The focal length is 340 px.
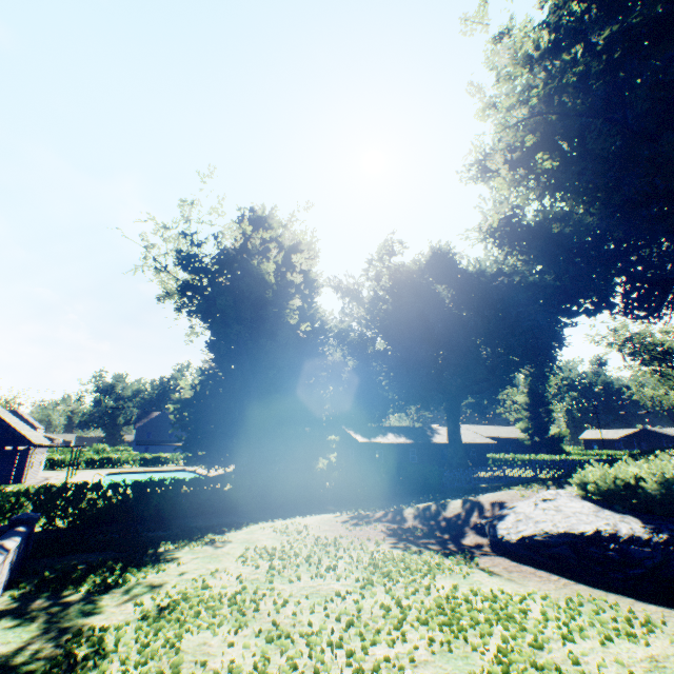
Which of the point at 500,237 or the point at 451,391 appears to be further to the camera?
the point at 451,391

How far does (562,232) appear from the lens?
2122 centimetres

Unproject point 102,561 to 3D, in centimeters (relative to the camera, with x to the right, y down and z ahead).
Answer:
(-523, 501, 752)

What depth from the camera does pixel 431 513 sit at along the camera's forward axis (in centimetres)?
1146

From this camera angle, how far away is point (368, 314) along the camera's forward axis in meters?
42.5

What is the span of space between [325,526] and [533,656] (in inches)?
300

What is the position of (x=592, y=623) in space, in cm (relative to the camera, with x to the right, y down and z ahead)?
(382, 429, 504)

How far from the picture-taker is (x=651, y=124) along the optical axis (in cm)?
1653

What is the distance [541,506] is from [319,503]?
46.5 feet

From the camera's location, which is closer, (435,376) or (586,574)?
(586,574)

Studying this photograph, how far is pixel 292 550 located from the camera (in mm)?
8562

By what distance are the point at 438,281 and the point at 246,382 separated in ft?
75.1

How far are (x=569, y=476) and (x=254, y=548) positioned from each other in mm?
10028

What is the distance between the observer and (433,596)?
599 cm

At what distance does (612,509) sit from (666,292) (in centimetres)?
1933

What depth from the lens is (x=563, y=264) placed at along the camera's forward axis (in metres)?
23.0

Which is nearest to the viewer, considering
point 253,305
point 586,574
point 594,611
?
point 594,611

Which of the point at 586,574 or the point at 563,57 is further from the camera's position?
the point at 563,57

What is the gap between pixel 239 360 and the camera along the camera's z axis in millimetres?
24953

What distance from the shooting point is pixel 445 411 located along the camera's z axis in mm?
41188

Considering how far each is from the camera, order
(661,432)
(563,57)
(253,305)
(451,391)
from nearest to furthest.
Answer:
1. (563,57)
2. (253,305)
3. (451,391)
4. (661,432)

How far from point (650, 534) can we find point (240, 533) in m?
10.1

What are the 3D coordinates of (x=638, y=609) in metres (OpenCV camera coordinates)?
(4.96, 4.47, 5.54)
